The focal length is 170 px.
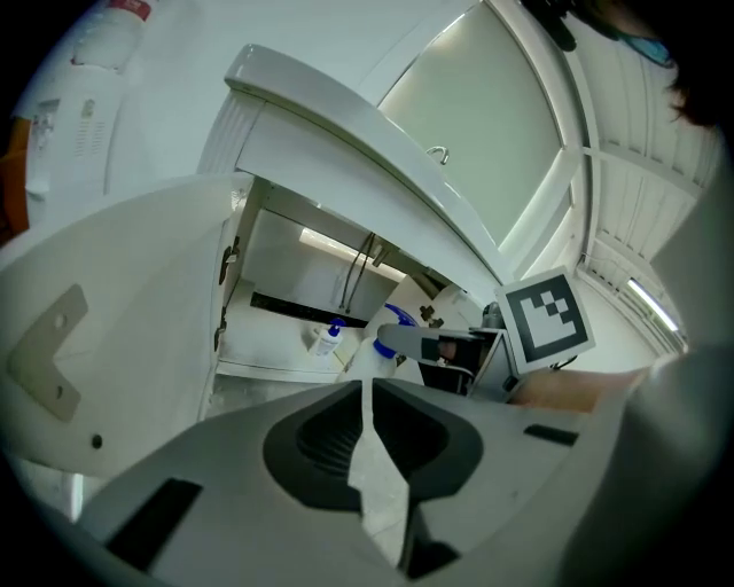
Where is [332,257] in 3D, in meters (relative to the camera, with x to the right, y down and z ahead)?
(-0.169, -0.179, 0.805)

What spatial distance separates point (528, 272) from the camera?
200.6cm

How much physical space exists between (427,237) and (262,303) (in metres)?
0.830

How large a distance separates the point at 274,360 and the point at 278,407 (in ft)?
1.614

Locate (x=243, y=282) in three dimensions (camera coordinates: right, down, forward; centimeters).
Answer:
(-51.0, -5.1, 62.5)

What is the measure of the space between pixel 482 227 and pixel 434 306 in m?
0.296

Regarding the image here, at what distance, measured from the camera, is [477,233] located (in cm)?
31.9

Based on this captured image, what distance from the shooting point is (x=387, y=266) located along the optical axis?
0.918 m

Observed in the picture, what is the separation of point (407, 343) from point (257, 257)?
75.6cm

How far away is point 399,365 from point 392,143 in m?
0.603

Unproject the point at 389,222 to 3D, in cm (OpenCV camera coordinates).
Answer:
(3.6, -12.0, 27.4)

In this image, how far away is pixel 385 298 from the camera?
105.6 cm

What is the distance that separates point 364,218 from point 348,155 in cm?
9.4

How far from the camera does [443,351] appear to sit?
14.1 cm

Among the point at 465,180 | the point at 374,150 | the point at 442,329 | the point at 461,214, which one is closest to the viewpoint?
the point at 442,329

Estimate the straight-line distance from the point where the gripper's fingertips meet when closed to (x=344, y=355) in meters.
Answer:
0.565

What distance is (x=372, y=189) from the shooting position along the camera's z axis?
232mm

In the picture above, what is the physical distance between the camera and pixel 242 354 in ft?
1.371

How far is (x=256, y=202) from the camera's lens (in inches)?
17.00

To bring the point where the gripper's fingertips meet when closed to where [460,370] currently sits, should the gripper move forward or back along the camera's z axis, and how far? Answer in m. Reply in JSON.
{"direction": "forward", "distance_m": 0.022}

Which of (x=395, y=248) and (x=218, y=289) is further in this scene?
(x=395, y=248)

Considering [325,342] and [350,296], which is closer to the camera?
[325,342]

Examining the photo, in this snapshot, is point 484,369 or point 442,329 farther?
point 442,329

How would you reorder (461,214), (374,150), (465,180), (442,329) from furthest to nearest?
(465,180), (461,214), (374,150), (442,329)

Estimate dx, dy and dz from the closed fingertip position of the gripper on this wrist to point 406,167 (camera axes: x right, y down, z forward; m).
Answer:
(0.044, -0.224, 0.089)

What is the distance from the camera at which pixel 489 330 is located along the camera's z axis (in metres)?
0.112

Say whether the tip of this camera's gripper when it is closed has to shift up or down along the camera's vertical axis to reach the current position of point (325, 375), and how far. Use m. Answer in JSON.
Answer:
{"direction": "down", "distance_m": 0.220}
